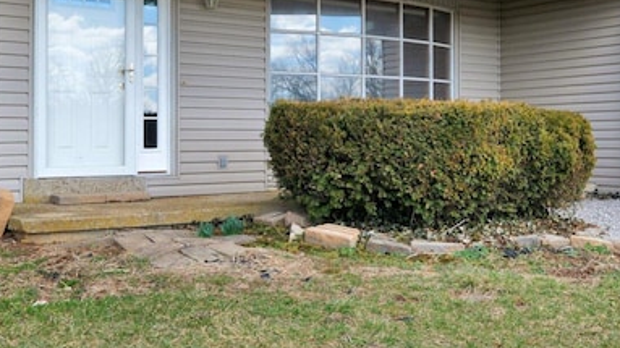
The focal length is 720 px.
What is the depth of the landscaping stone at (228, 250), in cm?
491.6
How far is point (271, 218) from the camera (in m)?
5.977
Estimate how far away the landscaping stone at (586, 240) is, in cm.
543.0
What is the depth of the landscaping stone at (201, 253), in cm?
477.3
